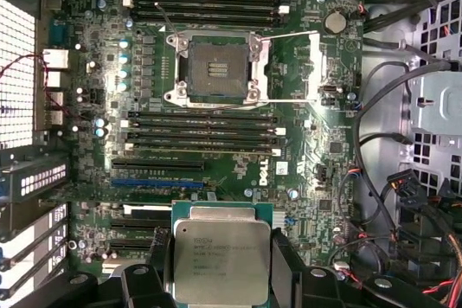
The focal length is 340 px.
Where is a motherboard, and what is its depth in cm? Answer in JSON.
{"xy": [211, 90], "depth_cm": 33.7}
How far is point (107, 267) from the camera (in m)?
0.331
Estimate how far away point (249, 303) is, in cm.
15.2
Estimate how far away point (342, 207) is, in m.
0.345
